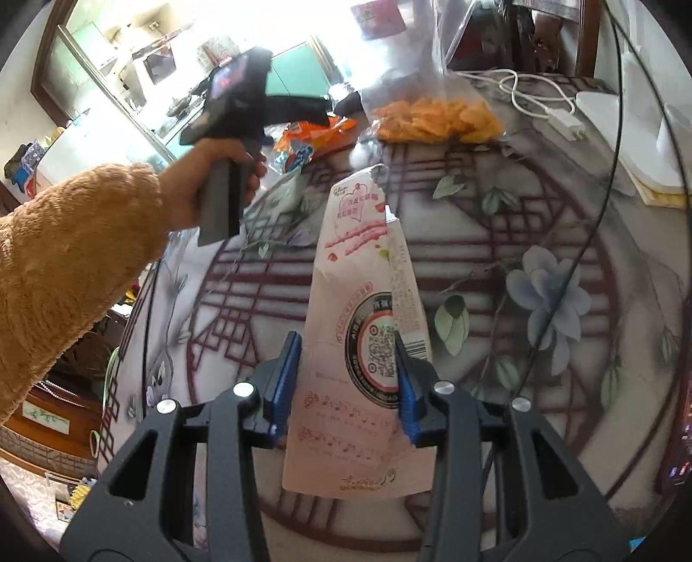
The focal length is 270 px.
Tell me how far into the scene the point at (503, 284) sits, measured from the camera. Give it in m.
About 0.169 m

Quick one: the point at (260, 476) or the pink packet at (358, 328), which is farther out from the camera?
The point at (260, 476)

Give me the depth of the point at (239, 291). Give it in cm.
About 27.5 cm

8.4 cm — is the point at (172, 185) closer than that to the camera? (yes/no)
No

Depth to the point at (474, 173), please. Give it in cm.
About 22.9 cm

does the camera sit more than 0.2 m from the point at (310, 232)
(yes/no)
Yes

